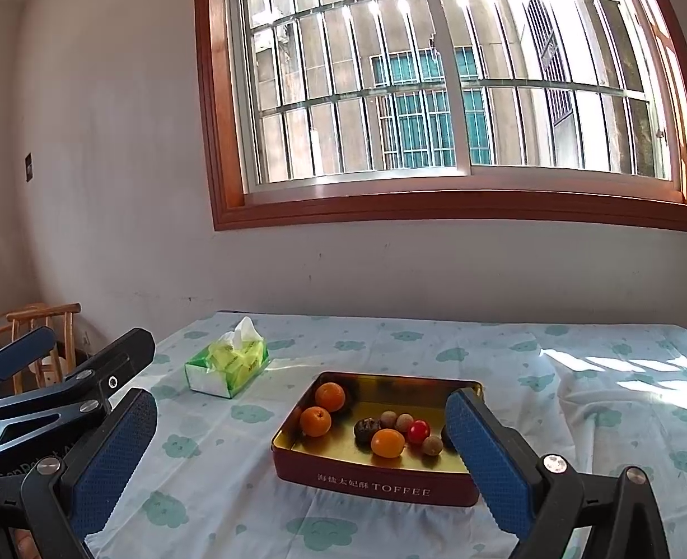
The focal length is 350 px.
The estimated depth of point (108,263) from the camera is 137.8 cm.
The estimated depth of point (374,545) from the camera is 25.3 cm.
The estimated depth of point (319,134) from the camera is 109.9 cm.
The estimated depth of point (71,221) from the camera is 146.0 cm.
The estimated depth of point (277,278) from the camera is 103.4 cm.
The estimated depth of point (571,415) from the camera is 38.1 cm.
